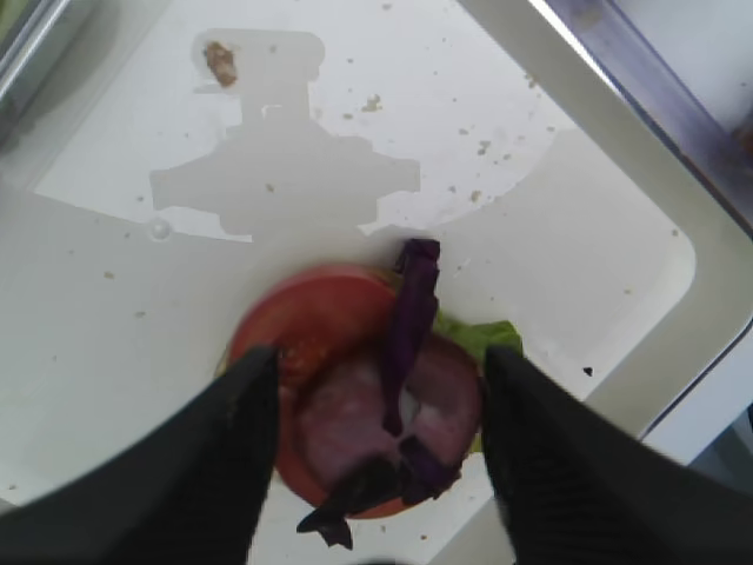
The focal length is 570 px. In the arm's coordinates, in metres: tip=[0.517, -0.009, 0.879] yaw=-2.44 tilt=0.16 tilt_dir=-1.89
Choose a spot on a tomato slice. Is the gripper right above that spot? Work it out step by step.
Tomato slice: at (307, 324)
Spot straight below the gripper: (354, 299)
Offset right in the image ~ -0.015 m
Offset up in the image ~ -0.007 m
Image right, in the arm's axes = (cos(yaw), sin(yaw)) = (cos(-2.44), sin(-2.44)) = (-0.764, -0.645)
Image up, in the arm's axes = (-sin(yaw), cos(yaw)) = (0.645, -0.764)
Move = offset right * image right + offset up * image up = -0.015 * (-0.764, -0.645) + (-0.007) * (0.645, -0.764) = (0.007, 0.015) m
Goal = tip + move = (0.517, -0.009) + (0.007, 0.015) = (0.524, 0.006) m
Length of the move = sqrt(0.007**2 + 0.015**2) = 0.017 m
Lined up (within 0.02 m)? 0.017 < 0.02, so yes
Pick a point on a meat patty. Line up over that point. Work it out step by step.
Meat patty: at (354, 412)
Spot straight below the gripper: (354, 299)
Offset right in the image ~ -0.001 m
Offset up in the image ~ -0.034 m
Image right, in the arm's axes = (cos(yaw), sin(yaw)) = (cos(-2.44), sin(-2.44)) = (-0.764, -0.645)
Image up, in the arm's axes = (-sin(yaw), cos(yaw)) = (0.645, -0.764)
Move = offset right * image right + offset up * image up = -0.001 * (-0.764, -0.645) + (-0.034) * (0.645, -0.764) = (-0.021, 0.027) m
Goal = tip + move = (0.517, -0.009) + (-0.021, 0.027) = (0.496, 0.018) m
Length of the move = sqrt((-0.021)**2 + 0.027**2) = 0.034 m
Already lined up (within 0.02 m)? 0.034 >= 0.02, so no
